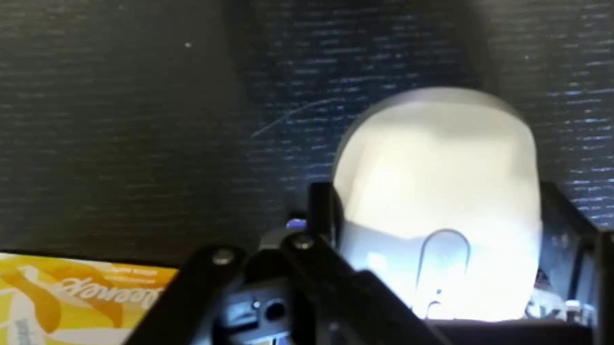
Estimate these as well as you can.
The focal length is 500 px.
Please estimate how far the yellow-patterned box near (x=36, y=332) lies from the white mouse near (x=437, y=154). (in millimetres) 140 millimetres
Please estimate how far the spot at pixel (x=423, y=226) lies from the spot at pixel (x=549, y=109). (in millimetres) 82 millimetres
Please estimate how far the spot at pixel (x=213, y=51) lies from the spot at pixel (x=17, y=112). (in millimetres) 73 millimetres
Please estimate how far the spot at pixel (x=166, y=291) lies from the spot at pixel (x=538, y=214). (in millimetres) 104 millimetres
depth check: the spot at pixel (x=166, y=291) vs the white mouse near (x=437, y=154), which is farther the white mouse near (x=437, y=154)
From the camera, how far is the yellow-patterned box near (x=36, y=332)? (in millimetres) 171 millimetres
